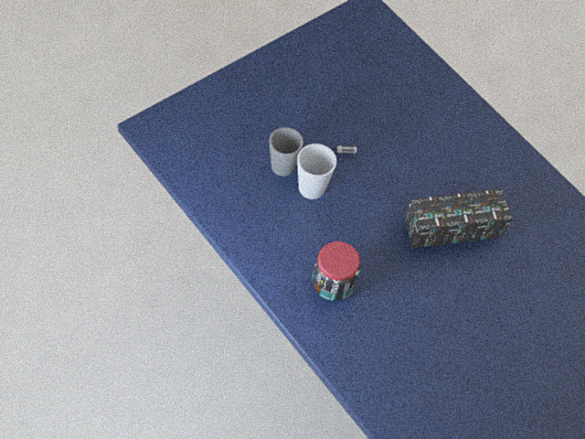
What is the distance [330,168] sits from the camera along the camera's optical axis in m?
2.006

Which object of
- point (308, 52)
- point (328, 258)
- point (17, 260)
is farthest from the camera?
point (17, 260)

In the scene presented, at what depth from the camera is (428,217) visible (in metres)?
1.955

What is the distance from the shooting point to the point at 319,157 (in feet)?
6.617

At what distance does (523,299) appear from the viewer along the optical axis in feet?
6.440

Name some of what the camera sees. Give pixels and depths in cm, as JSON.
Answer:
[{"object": "cup", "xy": [314, 165], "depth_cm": 203.7}]

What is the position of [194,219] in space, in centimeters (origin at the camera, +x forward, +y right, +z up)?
(200.4, -20.0, -0.1)

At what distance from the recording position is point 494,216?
196.9 cm

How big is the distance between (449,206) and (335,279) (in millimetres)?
296

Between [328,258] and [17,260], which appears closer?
[328,258]

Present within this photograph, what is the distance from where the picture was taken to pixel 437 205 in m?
1.971

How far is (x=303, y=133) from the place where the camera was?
2128 mm

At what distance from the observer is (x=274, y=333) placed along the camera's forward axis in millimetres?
2682

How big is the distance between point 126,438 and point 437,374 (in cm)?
97.7

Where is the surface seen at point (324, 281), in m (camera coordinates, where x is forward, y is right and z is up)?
(1.868, 0.061, -0.117)

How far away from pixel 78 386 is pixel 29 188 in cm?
63.2

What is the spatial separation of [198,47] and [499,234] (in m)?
1.485

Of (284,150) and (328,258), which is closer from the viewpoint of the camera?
(328,258)
